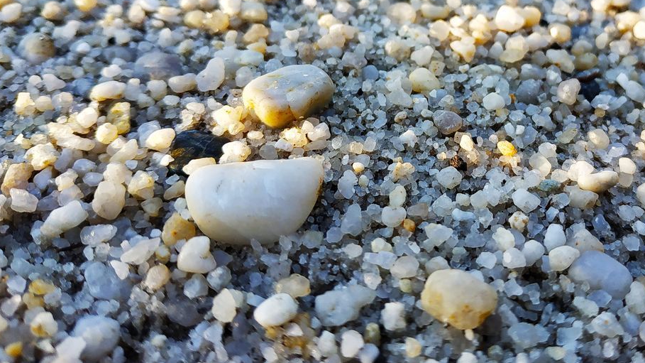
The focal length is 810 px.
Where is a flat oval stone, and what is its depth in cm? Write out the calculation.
Pixel: (252, 199)
Opposite edges: (189, 208), (320, 188)
Apparent span = sqrt((320 - 189)**2 + (208 - 188)**2) = 133 px
Physical span ~ 1.9 cm
Depth = focal length * physical span / apparent span = 810 * 1.9 / 133 = 11.6 cm
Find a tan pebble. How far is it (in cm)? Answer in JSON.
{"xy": [458, 298], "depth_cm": 10.7}
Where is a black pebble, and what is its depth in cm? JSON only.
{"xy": [194, 148], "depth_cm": 12.6}
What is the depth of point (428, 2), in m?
0.161
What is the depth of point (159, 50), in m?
0.144
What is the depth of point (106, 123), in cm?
12.9
